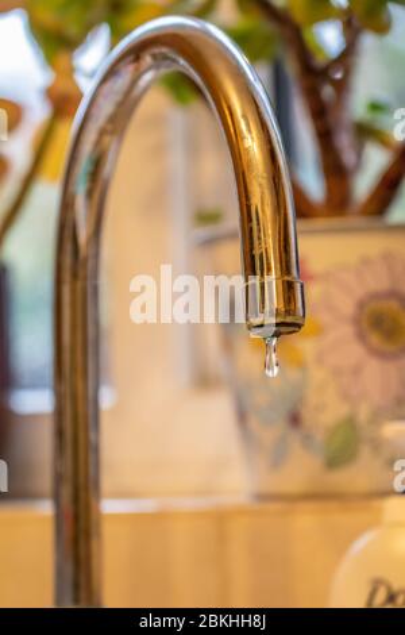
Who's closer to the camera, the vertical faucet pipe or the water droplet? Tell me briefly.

That would be the water droplet.

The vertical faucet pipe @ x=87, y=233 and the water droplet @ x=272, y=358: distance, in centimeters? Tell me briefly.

It comes to 20.4 centimeters.

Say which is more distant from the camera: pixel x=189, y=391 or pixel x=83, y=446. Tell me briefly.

Pixel x=189, y=391 is further.

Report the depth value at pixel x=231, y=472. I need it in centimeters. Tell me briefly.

Its depth is about 107.7 centimeters.

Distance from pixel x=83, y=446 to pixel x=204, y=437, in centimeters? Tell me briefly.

I'd say 28.5 centimeters.

